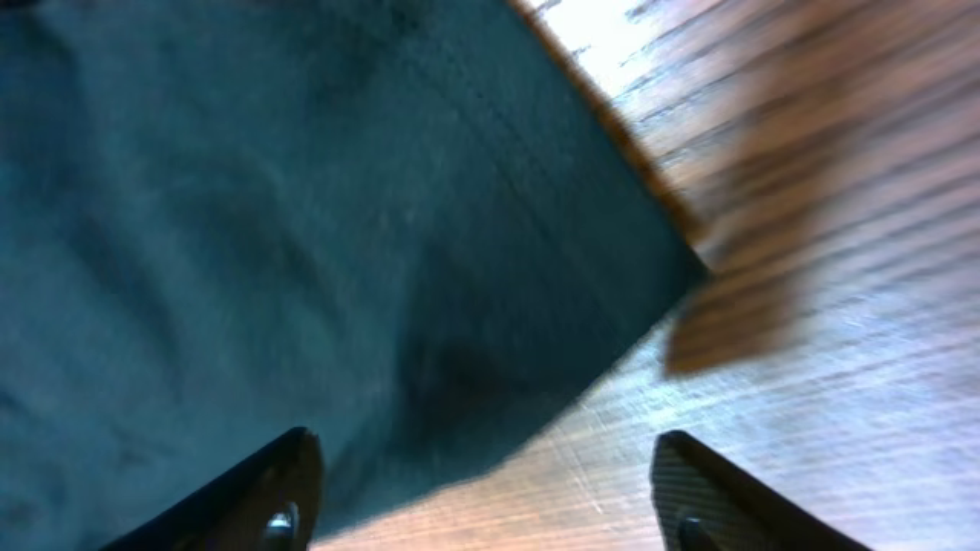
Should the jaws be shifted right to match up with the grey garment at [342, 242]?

no

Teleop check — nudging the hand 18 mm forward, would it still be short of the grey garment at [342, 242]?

yes

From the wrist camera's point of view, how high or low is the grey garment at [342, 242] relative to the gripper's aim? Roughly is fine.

30 mm up

